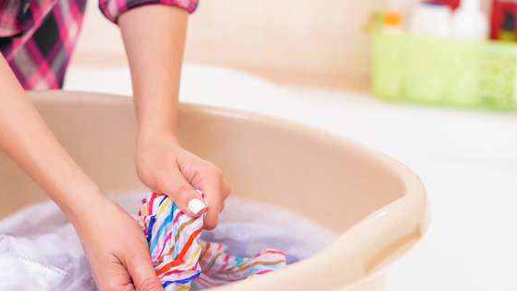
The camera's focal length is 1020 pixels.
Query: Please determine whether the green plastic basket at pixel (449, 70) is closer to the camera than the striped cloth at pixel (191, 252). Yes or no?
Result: No.
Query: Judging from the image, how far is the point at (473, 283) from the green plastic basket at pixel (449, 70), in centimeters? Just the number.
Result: 37.4
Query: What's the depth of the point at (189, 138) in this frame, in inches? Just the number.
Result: 40.7
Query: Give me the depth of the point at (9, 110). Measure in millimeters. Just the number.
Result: 853
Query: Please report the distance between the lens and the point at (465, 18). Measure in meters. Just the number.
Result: 1.747
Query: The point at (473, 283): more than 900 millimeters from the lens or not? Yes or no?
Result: Yes.
